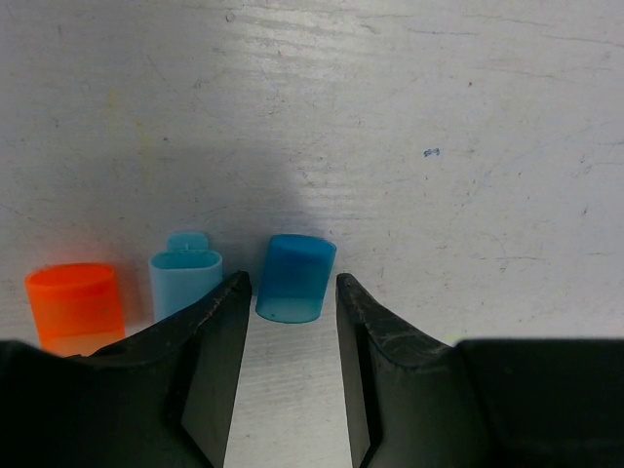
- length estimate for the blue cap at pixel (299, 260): 4 cm
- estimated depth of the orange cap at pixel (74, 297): 12 cm
